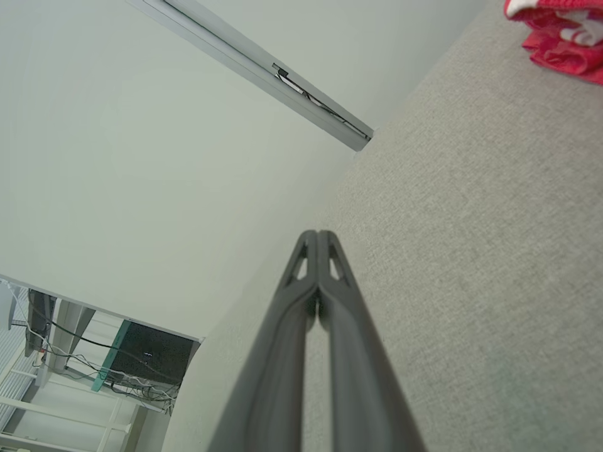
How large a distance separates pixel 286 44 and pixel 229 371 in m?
0.585

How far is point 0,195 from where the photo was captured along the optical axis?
852mm

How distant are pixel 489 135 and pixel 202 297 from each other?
42.35 inches

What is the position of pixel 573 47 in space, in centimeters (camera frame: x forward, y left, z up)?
(15.9, -15.6, 10.3)

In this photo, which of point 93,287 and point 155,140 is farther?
point 93,287

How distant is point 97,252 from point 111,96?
0.531m

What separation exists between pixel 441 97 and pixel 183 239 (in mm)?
828

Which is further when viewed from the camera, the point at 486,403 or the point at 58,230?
the point at 58,230

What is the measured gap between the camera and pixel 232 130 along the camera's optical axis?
2.321 feet

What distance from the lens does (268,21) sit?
0.566 m

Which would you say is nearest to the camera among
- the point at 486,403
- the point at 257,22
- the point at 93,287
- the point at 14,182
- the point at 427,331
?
the point at 486,403

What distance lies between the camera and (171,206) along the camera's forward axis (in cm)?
86.1

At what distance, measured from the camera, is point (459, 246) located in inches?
7.49

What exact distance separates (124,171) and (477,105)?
811 millimetres

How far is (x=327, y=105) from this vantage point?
660 millimetres

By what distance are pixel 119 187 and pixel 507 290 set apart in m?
0.903

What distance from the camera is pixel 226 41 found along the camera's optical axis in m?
0.595

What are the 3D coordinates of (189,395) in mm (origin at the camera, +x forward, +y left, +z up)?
(616, 220, -334)

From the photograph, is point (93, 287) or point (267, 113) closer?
point (267, 113)

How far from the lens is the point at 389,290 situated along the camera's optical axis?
228 millimetres

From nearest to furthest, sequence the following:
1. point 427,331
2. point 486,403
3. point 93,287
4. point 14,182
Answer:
point 486,403, point 427,331, point 14,182, point 93,287

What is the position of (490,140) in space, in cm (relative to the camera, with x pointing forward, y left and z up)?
(20.7, -13.3, 6.1)

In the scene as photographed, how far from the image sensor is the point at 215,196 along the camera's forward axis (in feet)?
2.711
